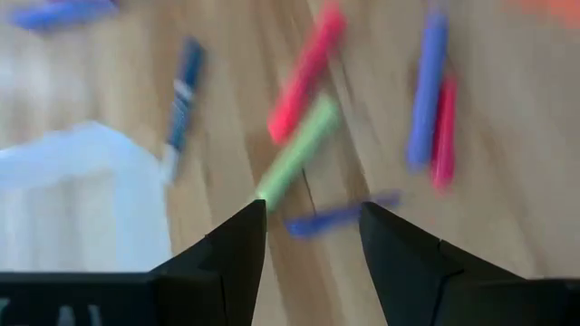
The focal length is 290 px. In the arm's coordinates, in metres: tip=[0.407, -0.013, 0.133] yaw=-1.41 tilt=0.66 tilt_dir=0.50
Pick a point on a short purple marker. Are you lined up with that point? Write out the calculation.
Short purple marker: pixel (340, 215)
Spot straight below the gripper: (345, 231)
Offset right in the image ~ -0.003 m
Offset up in the image ~ 0.013 m
Image right, in the arm's axes = (cos(yaw), sin(yaw)) = (cos(-1.41), sin(-1.41)) = (0.160, -0.987)
Image up, in the arm's axes = (-sin(yaw), cos(yaw)) = (0.987, 0.160)
Move = offset right * image right + offset up * image up = -0.003 * (0.160, -0.987) + 0.013 * (0.987, 0.160) = (0.012, 0.005) m
Target = tip + move = (0.407, -0.013) + (0.012, 0.005) = (0.419, -0.008) m
Distance to move = sqrt(0.012**2 + 0.005**2) = 0.013 m
Lined up (within 0.02 m)? 0.013 < 0.02, so yes
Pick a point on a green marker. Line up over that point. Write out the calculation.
Green marker: pixel (294, 154)
Spot straight below the gripper: (345, 231)
Offset right in the image ~ -0.034 m
Offset up in the image ~ 0.058 m
Image right, in the arm's axes = (cos(yaw), sin(yaw)) = (cos(-1.41), sin(-1.41)) = (0.160, -0.987)
Image up, in the arm's axes = (-sin(yaw), cos(yaw)) = (0.987, 0.160)
Move = offset right * image right + offset up * image up = -0.034 * (0.160, -0.987) + 0.058 * (0.987, 0.160) = (0.052, 0.043) m
Target = tip + move = (0.407, -0.013) + (0.052, 0.043) = (0.459, 0.030) m
Distance to move = sqrt(0.052**2 + 0.043**2) = 0.067 m
Lined up already (within 0.02 m)? 0.067 >= 0.02, so no
